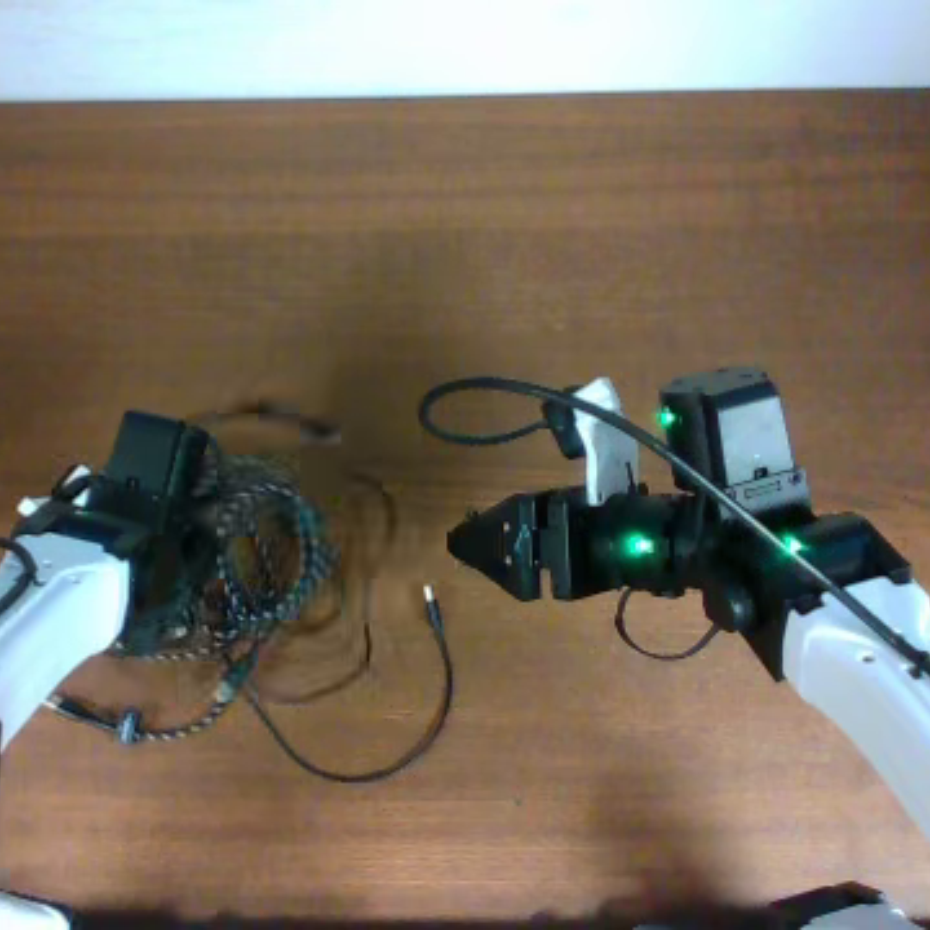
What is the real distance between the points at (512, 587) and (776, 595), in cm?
18.9
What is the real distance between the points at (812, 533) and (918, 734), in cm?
12.7
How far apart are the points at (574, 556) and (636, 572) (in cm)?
3.8
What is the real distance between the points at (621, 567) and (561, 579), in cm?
3.6
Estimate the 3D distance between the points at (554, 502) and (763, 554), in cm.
14.4
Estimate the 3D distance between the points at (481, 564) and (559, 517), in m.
0.07
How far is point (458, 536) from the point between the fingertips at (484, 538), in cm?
3.9
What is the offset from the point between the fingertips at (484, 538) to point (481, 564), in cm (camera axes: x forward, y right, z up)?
-4.8, -0.7, -1.3
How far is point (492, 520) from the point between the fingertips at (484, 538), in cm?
6.2
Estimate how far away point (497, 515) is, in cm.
73.5
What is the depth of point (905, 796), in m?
0.52
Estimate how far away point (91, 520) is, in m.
0.66
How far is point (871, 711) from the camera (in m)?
0.52
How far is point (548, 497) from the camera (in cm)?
71.9
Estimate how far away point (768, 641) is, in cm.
59.1
